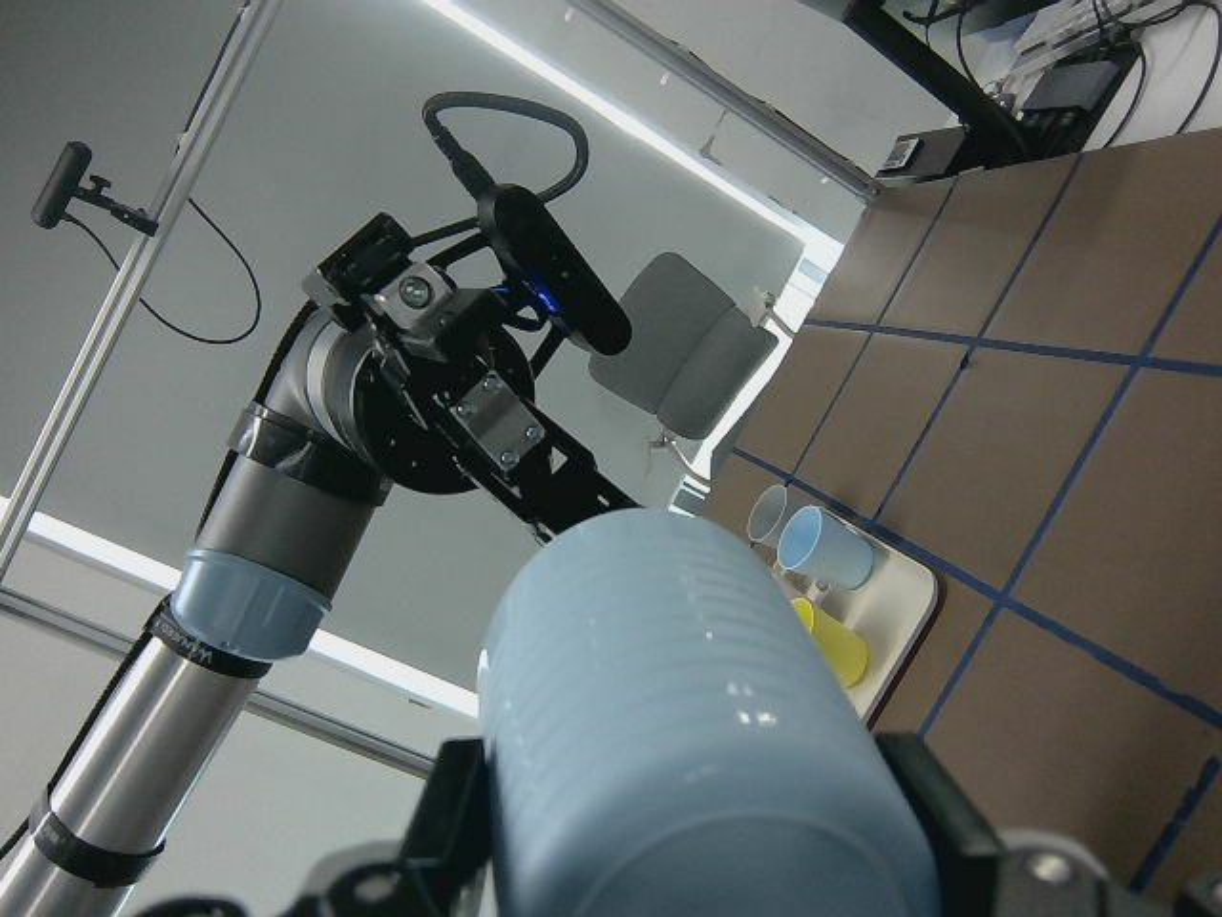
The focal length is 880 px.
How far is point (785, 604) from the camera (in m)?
0.17
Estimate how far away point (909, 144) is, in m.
1.42
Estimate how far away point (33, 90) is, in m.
2.11
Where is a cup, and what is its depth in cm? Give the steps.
Pixel: (816, 545)
Edge pixels: (784, 531), (872, 563)
Apparent size = √((872 − 784)² + (563 − 531)²) = 94 px
True size ≈ 10.2 cm
Distance = focal length × true size / apparent size = 880 × 10.2 / 94 = 95.5 cm
